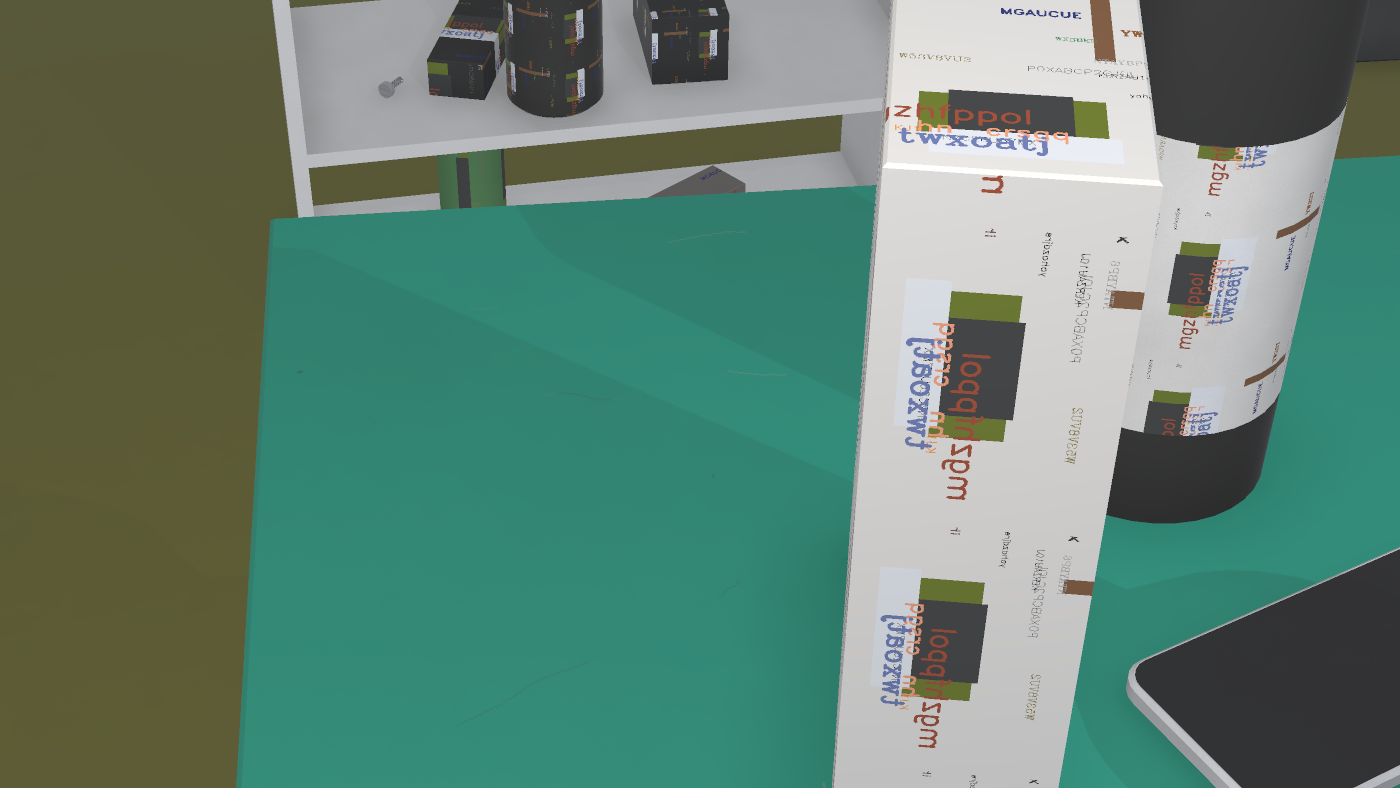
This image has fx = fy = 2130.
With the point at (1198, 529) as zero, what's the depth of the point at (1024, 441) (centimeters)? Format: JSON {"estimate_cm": -30.3}
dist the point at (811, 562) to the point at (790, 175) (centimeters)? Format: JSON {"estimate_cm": 152.3}
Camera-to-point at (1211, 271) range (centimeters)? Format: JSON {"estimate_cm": 68.6}
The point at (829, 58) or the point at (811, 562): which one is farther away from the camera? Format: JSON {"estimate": "point at (829, 58)"}
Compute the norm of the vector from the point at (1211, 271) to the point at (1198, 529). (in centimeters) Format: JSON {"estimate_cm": 10.9}
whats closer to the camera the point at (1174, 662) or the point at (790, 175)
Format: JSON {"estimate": "point at (1174, 662)"}
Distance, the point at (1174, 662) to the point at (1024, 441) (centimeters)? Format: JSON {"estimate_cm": 26.5}
